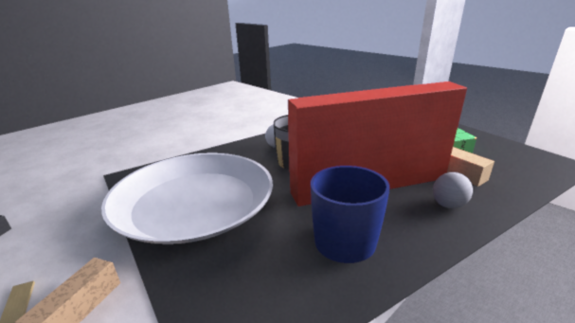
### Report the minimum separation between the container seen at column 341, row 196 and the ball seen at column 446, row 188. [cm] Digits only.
9.3

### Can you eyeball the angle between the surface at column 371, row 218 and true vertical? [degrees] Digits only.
3

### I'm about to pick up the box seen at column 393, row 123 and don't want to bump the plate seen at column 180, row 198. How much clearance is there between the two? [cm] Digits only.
2.3

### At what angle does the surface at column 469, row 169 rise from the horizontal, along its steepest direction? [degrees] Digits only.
90

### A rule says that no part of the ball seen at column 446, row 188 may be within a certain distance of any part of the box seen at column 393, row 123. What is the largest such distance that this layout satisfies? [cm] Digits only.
3.4

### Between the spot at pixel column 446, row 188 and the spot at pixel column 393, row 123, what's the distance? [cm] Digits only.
9.6

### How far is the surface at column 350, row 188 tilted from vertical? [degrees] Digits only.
3

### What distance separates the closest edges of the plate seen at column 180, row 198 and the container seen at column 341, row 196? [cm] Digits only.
6.0

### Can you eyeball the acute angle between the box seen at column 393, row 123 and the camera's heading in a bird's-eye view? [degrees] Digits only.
75

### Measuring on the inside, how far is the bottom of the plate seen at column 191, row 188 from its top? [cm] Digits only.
2.0

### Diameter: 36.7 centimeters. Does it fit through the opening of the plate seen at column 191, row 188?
No.

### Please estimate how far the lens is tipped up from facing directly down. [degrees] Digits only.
63

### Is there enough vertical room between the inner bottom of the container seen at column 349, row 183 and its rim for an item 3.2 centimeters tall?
Yes.

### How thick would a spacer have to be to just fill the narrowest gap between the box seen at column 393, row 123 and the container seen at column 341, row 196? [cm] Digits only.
4.2

